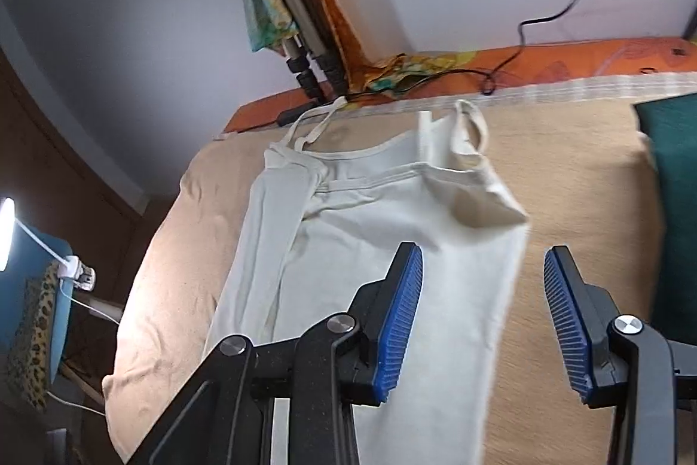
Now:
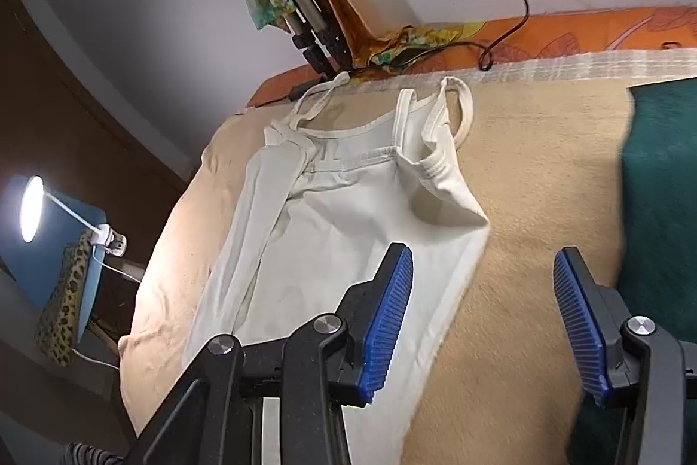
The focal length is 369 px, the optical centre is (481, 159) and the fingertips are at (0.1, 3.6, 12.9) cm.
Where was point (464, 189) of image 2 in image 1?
[506, 192]
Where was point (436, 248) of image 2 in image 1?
[481, 247]
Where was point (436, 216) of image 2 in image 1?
[477, 219]
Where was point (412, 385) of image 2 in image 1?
[487, 369]
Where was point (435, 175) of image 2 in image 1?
[484, 180]
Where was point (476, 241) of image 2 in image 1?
[519, 237]
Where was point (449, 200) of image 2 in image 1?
[495, 203]
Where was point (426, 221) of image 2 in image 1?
[468, 224]
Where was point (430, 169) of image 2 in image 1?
[480, 175]
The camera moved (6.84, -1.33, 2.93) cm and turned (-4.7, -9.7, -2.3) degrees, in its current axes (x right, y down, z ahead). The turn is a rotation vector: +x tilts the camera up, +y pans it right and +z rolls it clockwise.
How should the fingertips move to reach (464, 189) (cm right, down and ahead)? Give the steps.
In image 1: (506, 192)
Lens distortion: small
Corrected for the turn = (506, 192) rotated by (4.7, 9.7, 2.3) degrees = (569, 164)
Disparity in x = 569 - 464 = 105 px
Pixels from centre = 569 - 481 = 88 px
Depth = (focal length * move right - pixels from centre * move ahead) / disparity = (369 * 6.84 - 88 * 2.93) / 105 = (2523.96 - 257.84) / 105 = 2266.12 / 105 = 21.6 cm
Right of the camera = (x - centre x) * depth / focal length = (464 - 481) * 21.6 / 369 = -1.0 cm
Down from the camera = (y - centre y) * depth / focal length = (189 - 159) * 21.6 / 369 = 1.8 cm
From the fingertips = (right, down, depth) - fingertips = (-1.0, 1.8, 21.6) - (0.1, 3.6, 12.9) = (-1.1, -1.8, 8.7) cm
Is that point where the fingertips would close? no
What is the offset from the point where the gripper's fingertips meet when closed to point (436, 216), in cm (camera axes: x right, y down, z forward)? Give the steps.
In image 1: (477, 219)
Lens distortion: small
Corrected for the turn = (477, 219) rotated by (4.7, 9.7, 2.3) degrees = (538, 190)
Disparity in x = 538 - 436 = 102 px
Pixels from centre = 538 - 481 = 57 px
Depth = (focal length * move right - pixels from centre * move ahead) / disparity = (369 * 6.84 - 57 * 2.93) / 102 = (2523.96 - 167.01) / 102 = 2356.95 / 102 = 23.1 cm
Right of the camera = (x - centre x) * depth / focal length = (436 - 481) * 23.1 / 369 = -2.8 cm
Down from the camera = (y - centre y) * depth / focal length = (216 - 159) * 23.1 / 369 = 3.6 cm
From the fingertips = (right, down, depth) - fingertips = (-2.8, 3.6, 23.1) - (0.1, 3.6, 12.9) = (-2.9, 0.0, 10.2) cm
Is that point where the fingertips would close? no
